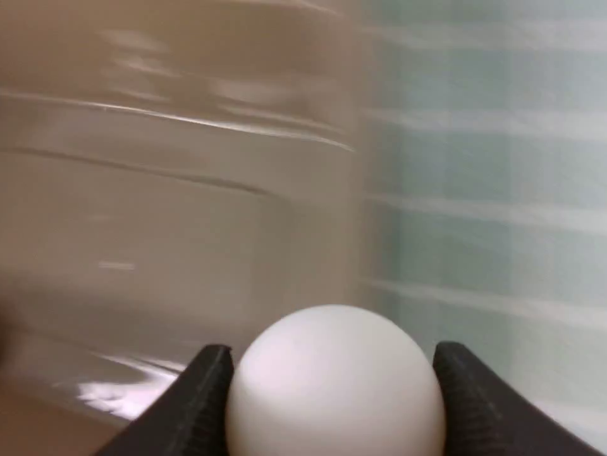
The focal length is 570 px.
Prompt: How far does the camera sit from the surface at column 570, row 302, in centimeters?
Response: 24.9 centimeters

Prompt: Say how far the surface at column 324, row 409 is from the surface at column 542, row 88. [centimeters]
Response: 22.9 centimeters

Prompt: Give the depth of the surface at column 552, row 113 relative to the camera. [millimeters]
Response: 264 millimeters

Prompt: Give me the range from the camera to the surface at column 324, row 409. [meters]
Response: 0.088 meters

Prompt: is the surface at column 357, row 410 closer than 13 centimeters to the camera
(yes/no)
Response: Yes

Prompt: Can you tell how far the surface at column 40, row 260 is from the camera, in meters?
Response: 0.328 meters

